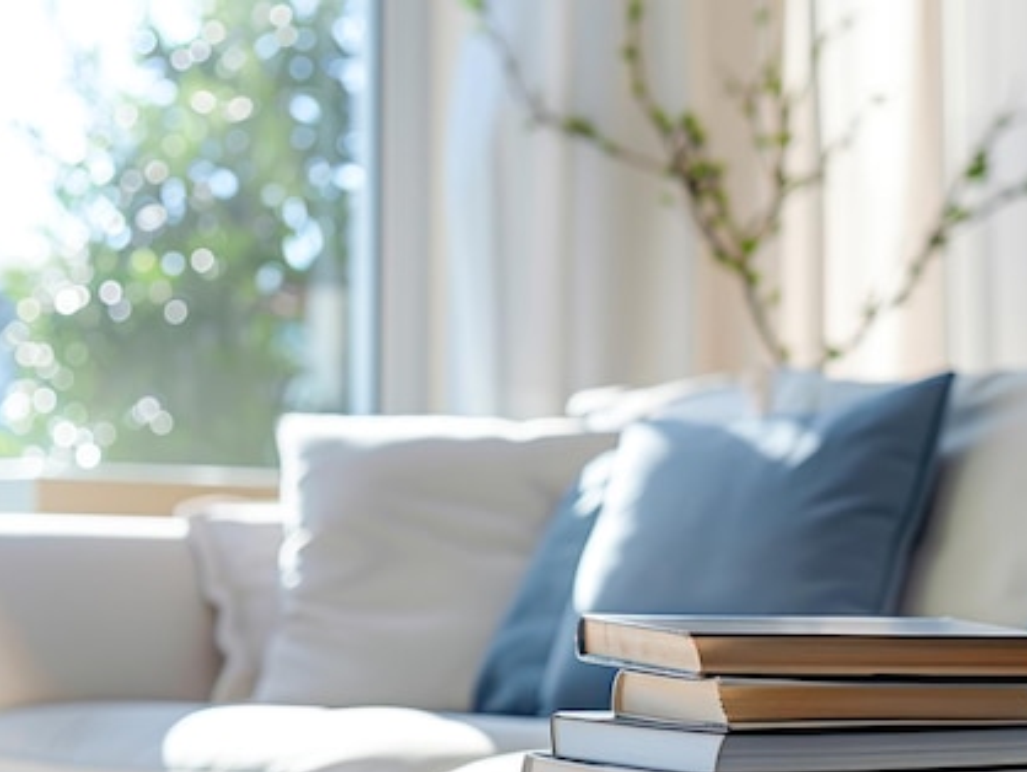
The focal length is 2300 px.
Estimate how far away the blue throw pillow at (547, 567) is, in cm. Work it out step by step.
Edges: (597, 457), (519, 716)
Actual size ≈ 32.8 cm
Apparent size = sqrt((597 - 519)^2 + (716 - 457)^2) = 270 px
Depth = focal length * actual size / apparent size = 2300 * 32.8 / 270 = 279.4 cm
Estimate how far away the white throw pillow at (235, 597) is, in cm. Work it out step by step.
Edges: (213, 496), (248, 699)
Actual size ≈ 26.9 cm
Apparent size = sqrt((248 - 213)^2 + (699 - 496)^2) = 206 px
Depth = focal length * actual size / apparent size = 2300 * 26.9 / 206 = 300.3 cm
